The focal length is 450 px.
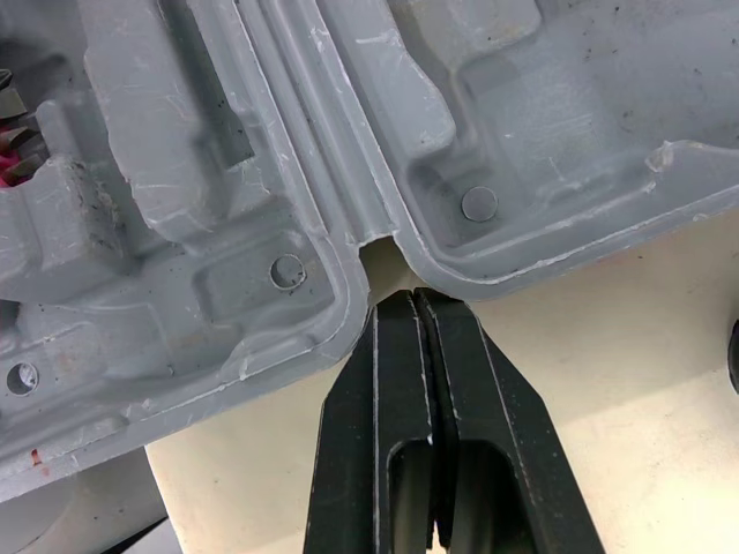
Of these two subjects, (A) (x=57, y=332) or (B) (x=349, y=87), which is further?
(A) (x=57, y=332)

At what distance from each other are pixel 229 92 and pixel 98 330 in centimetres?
7.3

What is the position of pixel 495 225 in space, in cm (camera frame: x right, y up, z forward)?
(3.0, 1.2, 10.8)

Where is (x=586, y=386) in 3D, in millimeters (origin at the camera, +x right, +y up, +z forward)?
(57, -29, 118)

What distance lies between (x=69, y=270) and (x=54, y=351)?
29 millimetres

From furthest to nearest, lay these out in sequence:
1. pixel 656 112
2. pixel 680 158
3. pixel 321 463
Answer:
pixel 656 112
pixel 680 158
pixel 321 463

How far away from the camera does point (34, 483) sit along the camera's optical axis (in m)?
0.096

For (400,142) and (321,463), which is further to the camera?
(400,142)

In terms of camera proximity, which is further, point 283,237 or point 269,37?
point 283,237

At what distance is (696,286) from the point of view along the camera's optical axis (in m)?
0.115

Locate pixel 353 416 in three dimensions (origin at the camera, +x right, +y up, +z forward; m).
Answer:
(-0.002, -0.019, 0.062)

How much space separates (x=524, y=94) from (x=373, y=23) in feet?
0.137

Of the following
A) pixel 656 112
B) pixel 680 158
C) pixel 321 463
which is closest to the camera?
pixel 321 463

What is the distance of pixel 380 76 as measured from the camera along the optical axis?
0.308 feet

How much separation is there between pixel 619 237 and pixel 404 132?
4.6 centimetres

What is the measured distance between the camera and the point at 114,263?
115 millimetres

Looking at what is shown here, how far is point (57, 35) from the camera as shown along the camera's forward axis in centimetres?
12.5

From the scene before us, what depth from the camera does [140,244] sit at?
0.397 feet

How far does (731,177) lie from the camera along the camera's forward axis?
0.256 feet

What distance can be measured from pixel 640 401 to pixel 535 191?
0.063 metres

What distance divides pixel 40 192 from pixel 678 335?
0.164 metres

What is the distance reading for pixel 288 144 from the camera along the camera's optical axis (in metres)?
0.090

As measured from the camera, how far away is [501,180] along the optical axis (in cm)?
11.0
